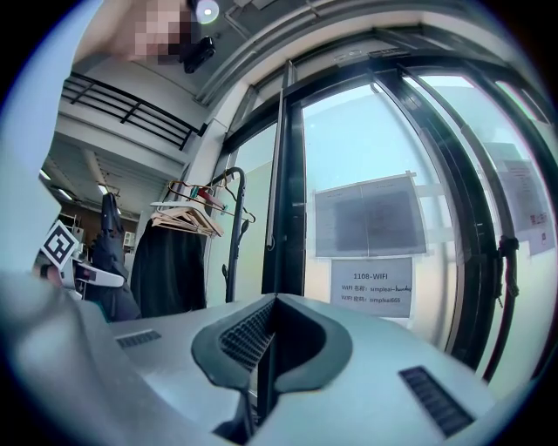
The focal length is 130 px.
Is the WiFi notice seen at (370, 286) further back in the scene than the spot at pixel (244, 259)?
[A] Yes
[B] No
B
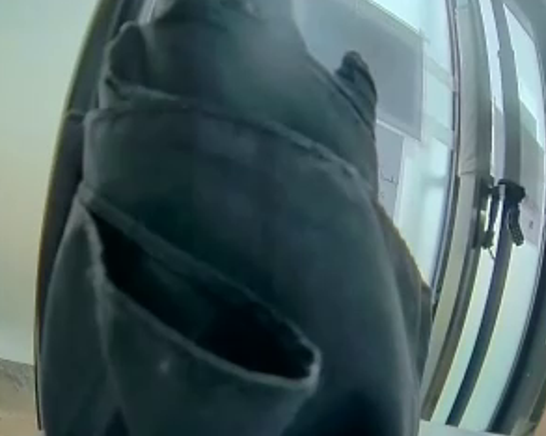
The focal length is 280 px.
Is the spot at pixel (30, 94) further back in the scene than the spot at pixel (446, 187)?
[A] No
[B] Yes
A
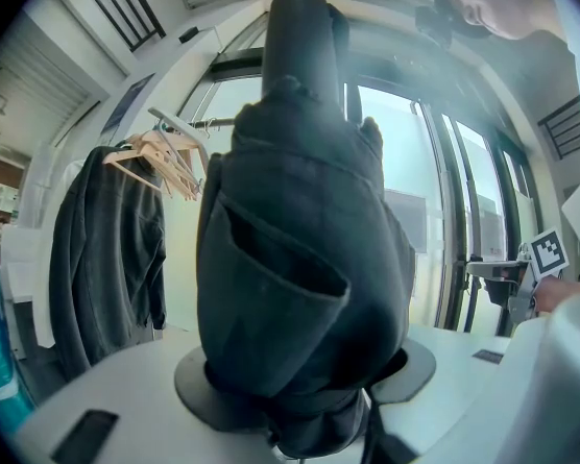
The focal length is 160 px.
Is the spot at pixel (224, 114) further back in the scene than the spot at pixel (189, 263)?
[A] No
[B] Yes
B
